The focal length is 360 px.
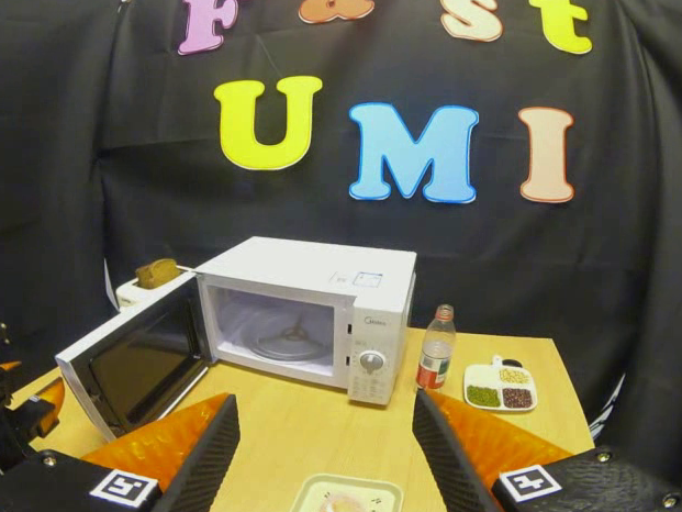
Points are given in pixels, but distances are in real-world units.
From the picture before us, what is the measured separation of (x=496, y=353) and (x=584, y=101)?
2.755ft

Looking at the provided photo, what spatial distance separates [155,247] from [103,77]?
2.402ft

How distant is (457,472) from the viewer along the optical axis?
0.287ft

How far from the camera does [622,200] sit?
774 mm

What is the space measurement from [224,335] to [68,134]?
37.54 inches

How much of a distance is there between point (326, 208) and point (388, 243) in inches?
8.18

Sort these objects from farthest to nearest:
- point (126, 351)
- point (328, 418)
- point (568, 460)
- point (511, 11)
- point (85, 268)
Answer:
point (85, 268)
point (511, 11)
point (328, 418)
point (126, 351)
point (568, 460)

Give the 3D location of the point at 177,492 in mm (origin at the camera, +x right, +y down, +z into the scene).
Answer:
(-44, 74, 68)

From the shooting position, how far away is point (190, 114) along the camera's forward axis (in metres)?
0.955

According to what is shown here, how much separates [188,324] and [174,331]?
0.047m

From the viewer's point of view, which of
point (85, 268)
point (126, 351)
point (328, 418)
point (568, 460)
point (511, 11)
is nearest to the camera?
point (568, 460)

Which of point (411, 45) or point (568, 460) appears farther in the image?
point (411, 45)

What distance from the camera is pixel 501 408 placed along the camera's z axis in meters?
0.555

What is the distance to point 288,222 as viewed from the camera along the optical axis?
102.4cm

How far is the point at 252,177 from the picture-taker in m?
1.005

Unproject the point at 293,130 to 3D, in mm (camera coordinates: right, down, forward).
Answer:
(-131, -405, 933)

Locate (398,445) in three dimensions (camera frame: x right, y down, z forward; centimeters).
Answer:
(9.9, 35.8, 50.3)

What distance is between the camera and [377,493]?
1.308 feet

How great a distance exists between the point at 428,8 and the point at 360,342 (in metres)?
1.023

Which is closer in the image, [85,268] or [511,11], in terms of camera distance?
[511,11]

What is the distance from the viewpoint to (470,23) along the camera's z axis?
29.83 inches

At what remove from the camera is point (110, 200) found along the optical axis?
39.32 inches
